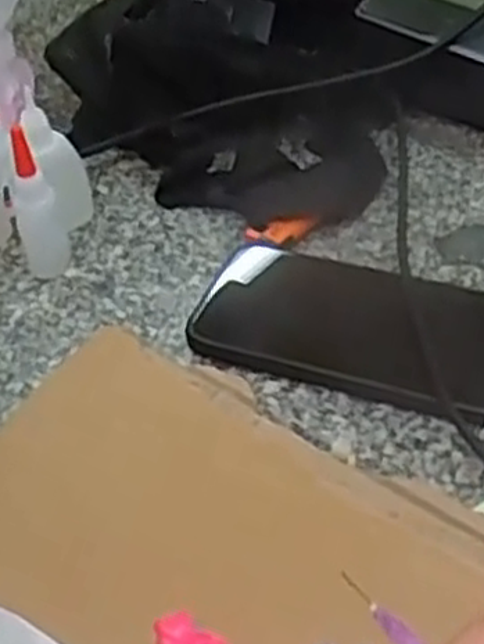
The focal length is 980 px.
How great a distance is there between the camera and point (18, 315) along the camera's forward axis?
21.19 inches

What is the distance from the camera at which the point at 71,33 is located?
2.017 ft

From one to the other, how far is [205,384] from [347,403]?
6.9 cm

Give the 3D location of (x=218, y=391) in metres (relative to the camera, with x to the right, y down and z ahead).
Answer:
(-0.011, 0.033, 0.480)

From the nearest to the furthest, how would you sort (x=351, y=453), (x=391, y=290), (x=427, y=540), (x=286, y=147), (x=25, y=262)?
(x=427, y=540)
(x=351, y=453)
(x=391, y=290)
(x=25, y=262)
(x=286, y=147)

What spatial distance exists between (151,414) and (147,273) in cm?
10.9

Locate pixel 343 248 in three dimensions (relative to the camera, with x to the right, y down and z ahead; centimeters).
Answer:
(5.7, -4.2, 55.3)

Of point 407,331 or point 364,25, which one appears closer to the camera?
point 407,331

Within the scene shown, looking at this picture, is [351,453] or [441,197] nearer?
[351,453]

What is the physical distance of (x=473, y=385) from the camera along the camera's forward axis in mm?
450

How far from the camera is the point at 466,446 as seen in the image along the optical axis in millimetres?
443

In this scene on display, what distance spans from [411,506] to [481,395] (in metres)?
0.064

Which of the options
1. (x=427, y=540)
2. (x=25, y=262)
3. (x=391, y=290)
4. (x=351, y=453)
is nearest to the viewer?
(x=427, y=540)

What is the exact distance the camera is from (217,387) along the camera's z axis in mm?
481

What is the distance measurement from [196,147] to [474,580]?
31.6cm

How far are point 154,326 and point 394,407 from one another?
137 millimetres

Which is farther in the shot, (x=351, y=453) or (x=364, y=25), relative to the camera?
(x=364, y=25)

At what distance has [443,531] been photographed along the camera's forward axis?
1.338 feet

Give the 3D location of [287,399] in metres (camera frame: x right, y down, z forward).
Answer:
(0.022, 0.036, 0.474)

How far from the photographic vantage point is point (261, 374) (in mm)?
486

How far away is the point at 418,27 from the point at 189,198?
18.6cm

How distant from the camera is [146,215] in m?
0.596

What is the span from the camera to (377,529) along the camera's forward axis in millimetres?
412
